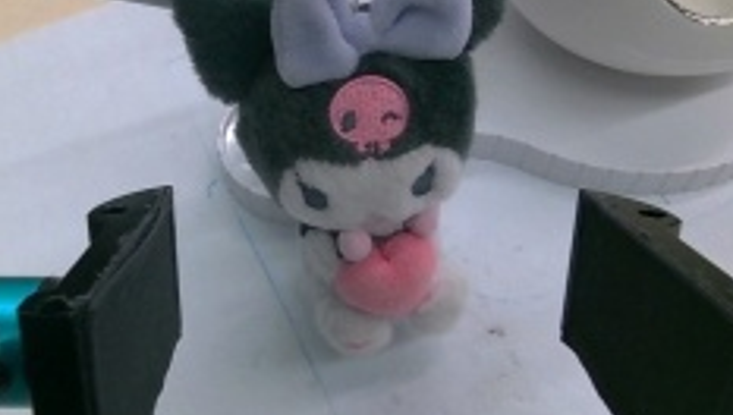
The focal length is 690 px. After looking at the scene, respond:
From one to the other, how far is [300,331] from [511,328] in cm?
7.1

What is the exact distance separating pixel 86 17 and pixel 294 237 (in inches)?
5.91

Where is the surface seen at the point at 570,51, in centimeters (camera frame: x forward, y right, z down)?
(25.5, 7.4, -5.7)

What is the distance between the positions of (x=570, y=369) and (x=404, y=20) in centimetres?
13.0

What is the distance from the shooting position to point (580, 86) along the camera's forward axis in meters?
0.268

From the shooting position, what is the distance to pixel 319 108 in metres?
0.164

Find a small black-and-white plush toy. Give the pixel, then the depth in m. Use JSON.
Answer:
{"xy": [366, 165], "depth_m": 0.169}

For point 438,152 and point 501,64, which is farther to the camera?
point 501,64

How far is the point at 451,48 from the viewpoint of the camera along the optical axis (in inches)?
6.54

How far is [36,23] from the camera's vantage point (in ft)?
1.050

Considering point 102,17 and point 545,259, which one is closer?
point 545,259

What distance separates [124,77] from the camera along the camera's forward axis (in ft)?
0.932

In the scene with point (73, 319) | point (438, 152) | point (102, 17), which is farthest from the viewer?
point (102, 17)

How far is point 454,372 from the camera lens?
22.6 centimetres

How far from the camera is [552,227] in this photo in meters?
0.253

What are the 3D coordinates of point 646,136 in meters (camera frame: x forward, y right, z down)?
(0.258, 0.101, -0.026)

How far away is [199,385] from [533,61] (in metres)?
0.175

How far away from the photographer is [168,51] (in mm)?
291
